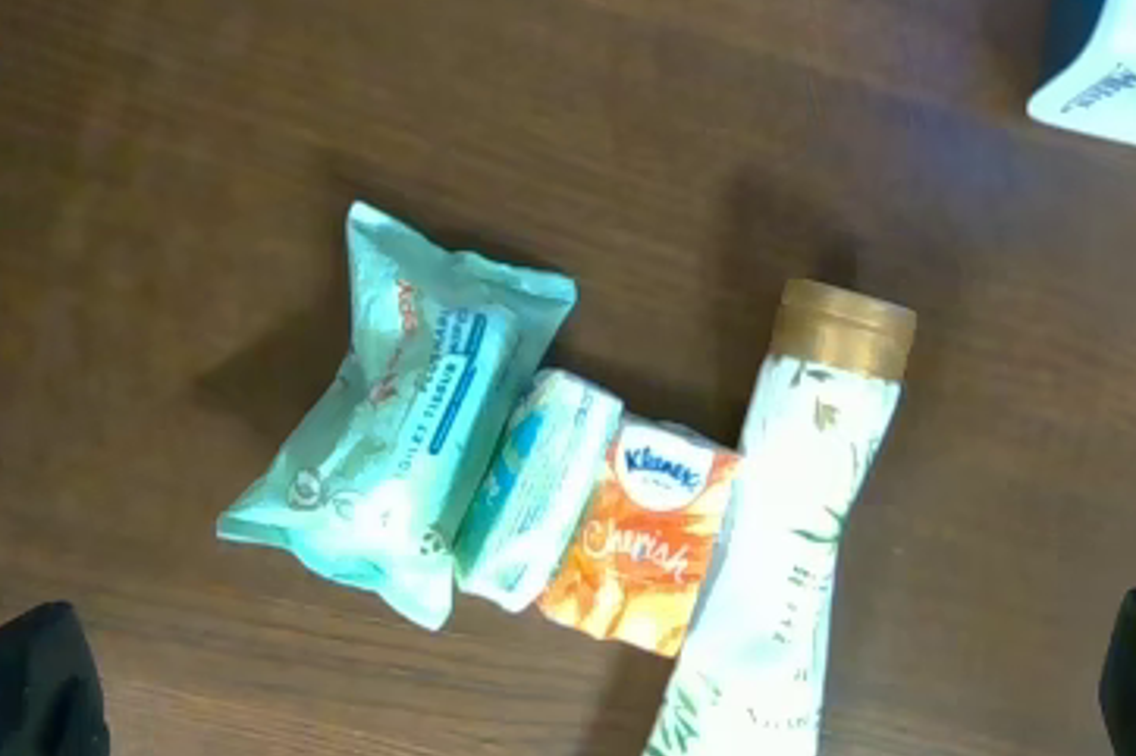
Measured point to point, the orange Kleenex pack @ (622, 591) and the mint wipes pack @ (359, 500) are 3.7 inches apart.
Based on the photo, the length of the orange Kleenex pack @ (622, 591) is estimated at 2.9 inches.
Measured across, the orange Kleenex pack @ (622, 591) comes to 1.8 inches.
